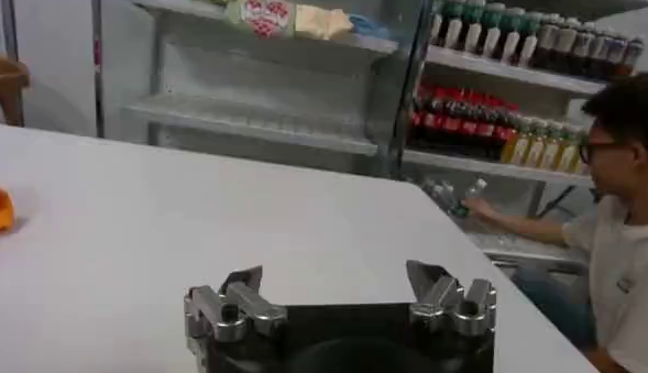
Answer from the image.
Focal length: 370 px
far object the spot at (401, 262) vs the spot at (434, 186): The spot at (434, 186).
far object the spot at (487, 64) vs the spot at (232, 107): The spot at (232, 107).
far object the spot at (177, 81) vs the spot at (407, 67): The spot at (177, 81).
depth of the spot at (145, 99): 1.41 metres.
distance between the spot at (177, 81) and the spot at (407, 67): 0.98 metres.
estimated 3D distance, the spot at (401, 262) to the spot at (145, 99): 1.32 metres.
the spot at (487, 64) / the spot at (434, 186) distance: 0.49 metres.
